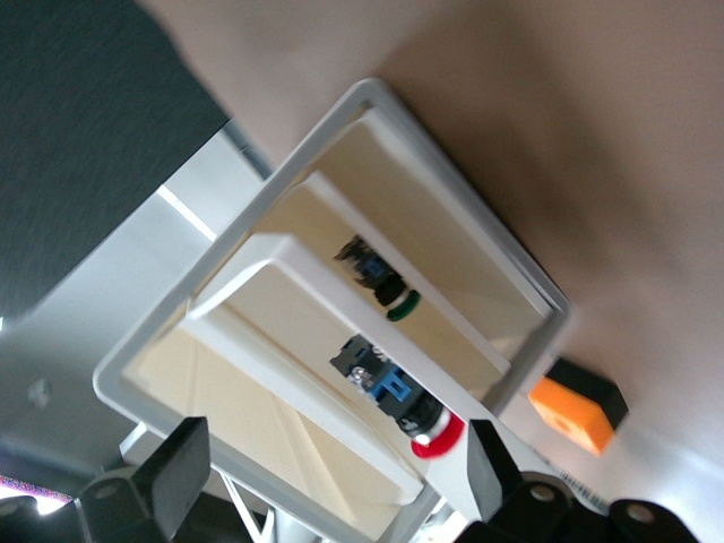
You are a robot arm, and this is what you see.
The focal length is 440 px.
| farther from lens, the spot at pixel (505, 281) or the spot at pixel (603, 238) | The spot at pixel (505, 281) |
| the spot at pixel (501, 144) range from camera | 11.7 inches |
| the spot at pixel (40, 44) camera distance | 79.6 inches |
| more distant of the spot at pixel (100, 119) / the spot at pixel (247, 251) | The spot at pixel (100, 119) |
| the spot at pixel (33, 169) camera range | 86.4 inches |
